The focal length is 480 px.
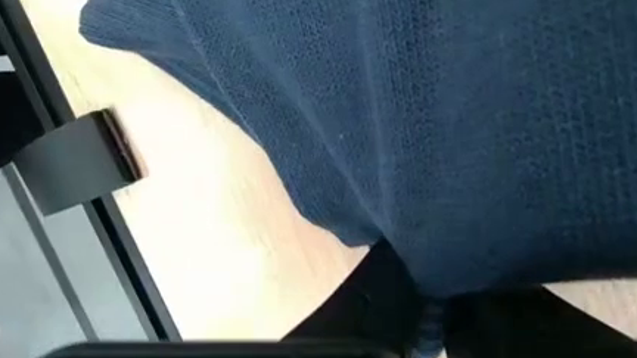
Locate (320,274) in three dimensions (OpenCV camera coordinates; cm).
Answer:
(0.1, 2.8, 14.1)

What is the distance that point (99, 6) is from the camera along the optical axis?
125 millimetres

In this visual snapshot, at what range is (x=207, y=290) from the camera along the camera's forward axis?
6.67 inches

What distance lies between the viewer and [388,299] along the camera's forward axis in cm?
6.8

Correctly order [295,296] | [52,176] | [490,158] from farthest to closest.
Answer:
[52,176] > [295,296] > [490,158]

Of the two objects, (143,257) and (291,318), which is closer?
(291,318)

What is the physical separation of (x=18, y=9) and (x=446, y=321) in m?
0.167

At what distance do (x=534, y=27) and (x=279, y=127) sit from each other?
0.062 m

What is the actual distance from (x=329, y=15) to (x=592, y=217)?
0.059m

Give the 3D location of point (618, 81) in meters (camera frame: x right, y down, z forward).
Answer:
(0.042, -0.014, 0.061)

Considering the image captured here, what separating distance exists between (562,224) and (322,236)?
0.075 meters

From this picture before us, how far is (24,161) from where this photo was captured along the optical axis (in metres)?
0.179

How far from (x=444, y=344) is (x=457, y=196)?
0.032 m

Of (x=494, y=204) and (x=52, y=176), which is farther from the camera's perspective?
(x=52, y=176)

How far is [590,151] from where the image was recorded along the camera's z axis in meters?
0.065

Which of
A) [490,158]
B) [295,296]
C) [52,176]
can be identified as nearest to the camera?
[490,158]

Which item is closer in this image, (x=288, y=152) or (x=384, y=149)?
(x=384, y=149)

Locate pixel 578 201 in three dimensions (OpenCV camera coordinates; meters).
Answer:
(0.039, 0.003, 0.067)

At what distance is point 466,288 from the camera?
7.5 cm

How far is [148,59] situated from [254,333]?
9.3cm

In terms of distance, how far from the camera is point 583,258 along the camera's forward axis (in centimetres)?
7.0

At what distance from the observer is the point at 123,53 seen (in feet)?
0.492

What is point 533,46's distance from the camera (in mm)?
66
